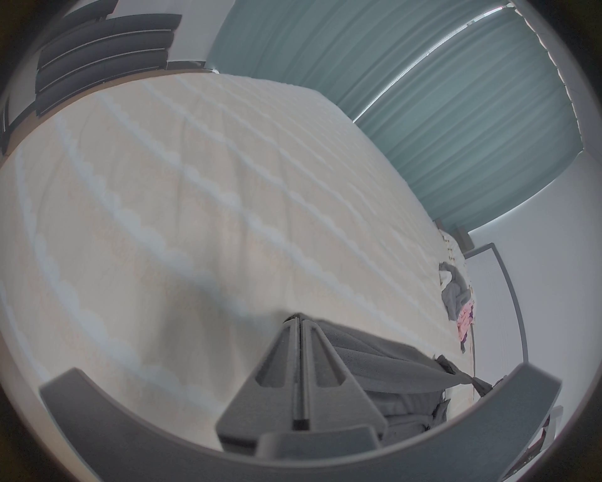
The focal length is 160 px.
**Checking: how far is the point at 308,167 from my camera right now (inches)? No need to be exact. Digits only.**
11

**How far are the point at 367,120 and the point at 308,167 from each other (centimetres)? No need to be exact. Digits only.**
128

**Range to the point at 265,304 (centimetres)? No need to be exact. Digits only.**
13

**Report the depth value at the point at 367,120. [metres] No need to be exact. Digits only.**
1.07

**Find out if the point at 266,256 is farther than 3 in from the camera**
yes

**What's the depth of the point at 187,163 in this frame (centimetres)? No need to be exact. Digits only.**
14

